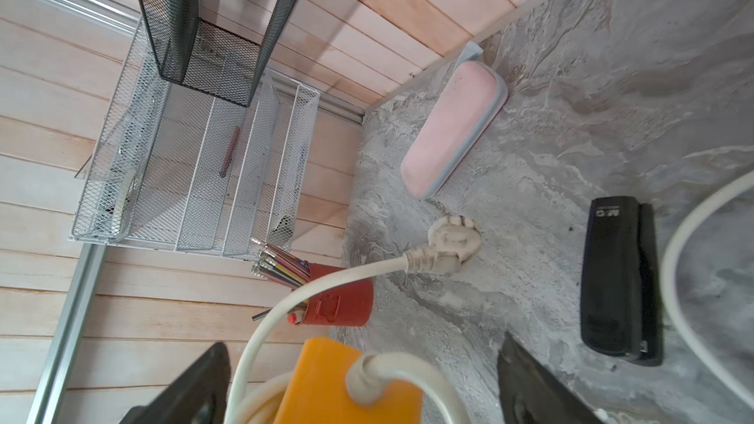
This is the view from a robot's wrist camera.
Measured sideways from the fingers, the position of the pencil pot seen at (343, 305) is 4.0 cm left.
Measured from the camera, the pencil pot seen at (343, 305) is 47.5 cm away.
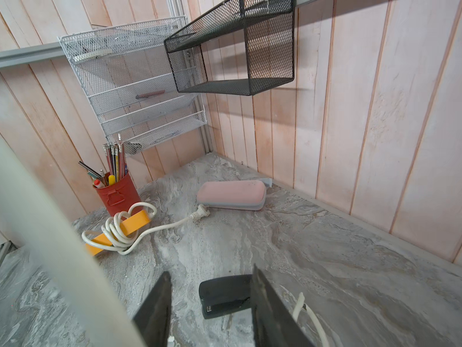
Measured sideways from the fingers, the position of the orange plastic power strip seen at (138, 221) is 17.2 cm left.
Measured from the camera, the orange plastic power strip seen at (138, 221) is 43.8 cm away.
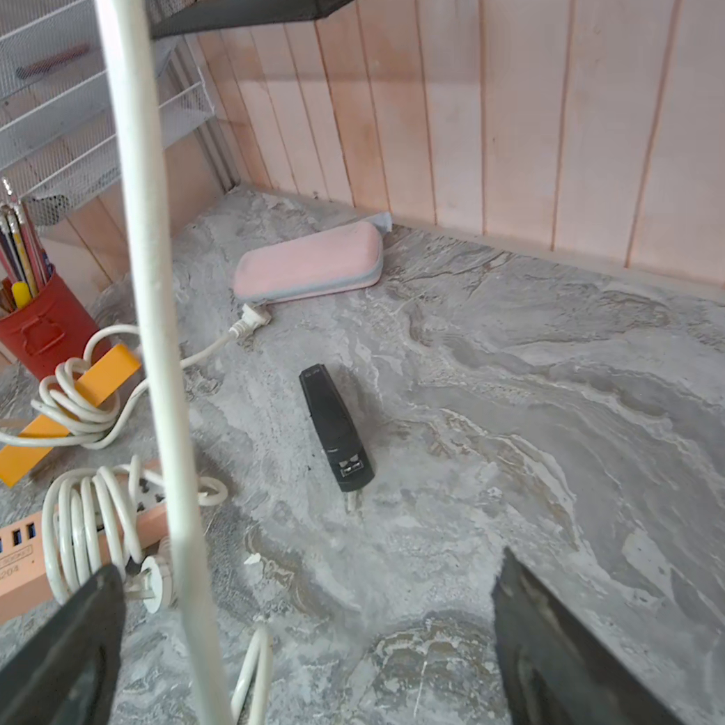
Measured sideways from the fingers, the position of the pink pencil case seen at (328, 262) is 1.2 cm right.
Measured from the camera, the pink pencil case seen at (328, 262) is 51.0 cm away.
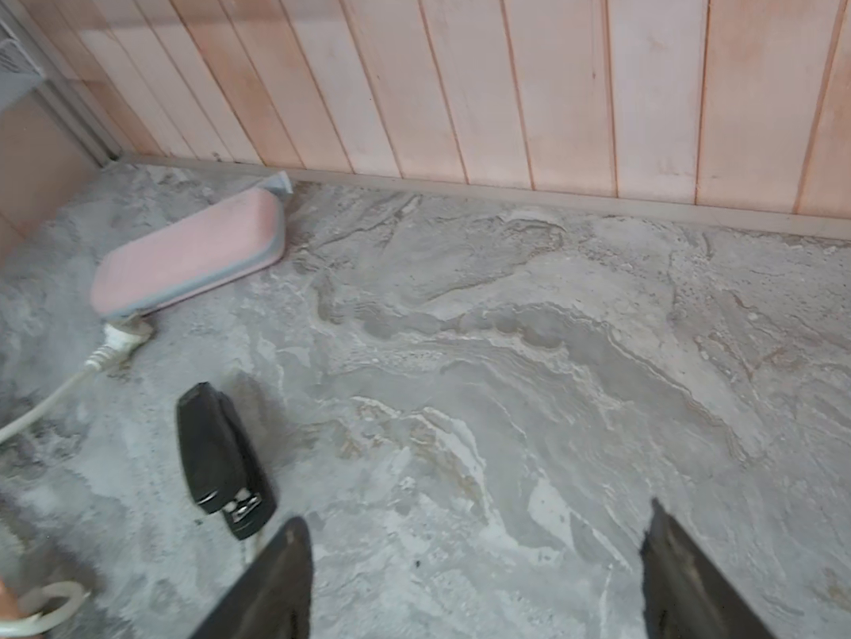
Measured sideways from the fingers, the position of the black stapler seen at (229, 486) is 15.0 cm left.
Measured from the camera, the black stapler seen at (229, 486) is 31.3 cm away.
